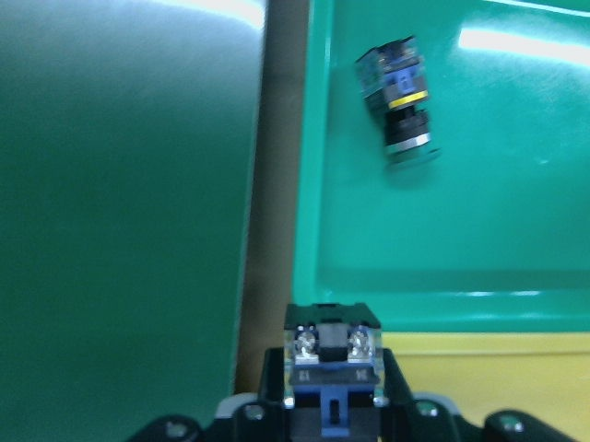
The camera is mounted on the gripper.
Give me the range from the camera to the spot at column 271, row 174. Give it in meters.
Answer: 0.284
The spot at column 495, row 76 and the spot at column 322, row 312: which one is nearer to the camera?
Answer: spot at column 322, row 312
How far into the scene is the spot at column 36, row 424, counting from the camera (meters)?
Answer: 0.202
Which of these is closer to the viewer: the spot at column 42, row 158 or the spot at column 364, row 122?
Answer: spot at column 42, row 158
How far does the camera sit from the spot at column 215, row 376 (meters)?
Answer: 0.218
